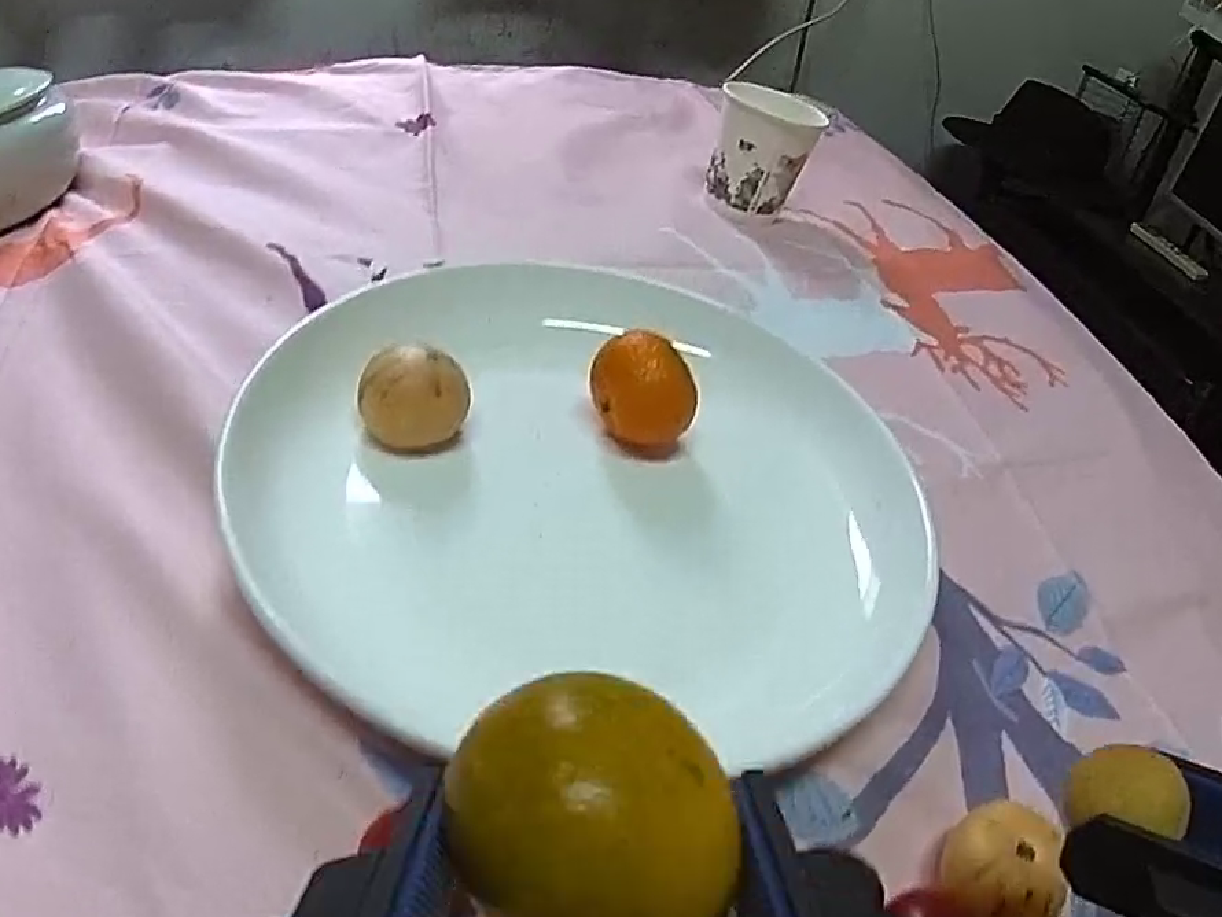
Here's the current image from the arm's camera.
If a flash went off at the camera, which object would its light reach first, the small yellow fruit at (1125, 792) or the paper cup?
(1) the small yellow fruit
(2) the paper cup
1
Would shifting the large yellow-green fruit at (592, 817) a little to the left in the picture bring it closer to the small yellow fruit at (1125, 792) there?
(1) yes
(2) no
2
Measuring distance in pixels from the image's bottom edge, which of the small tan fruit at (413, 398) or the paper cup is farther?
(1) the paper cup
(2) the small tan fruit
1
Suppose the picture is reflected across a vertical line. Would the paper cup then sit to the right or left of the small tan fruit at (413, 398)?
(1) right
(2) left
2
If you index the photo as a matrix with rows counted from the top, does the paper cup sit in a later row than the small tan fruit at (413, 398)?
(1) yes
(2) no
2
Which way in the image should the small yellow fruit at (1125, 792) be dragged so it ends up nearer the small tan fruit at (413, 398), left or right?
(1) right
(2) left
2
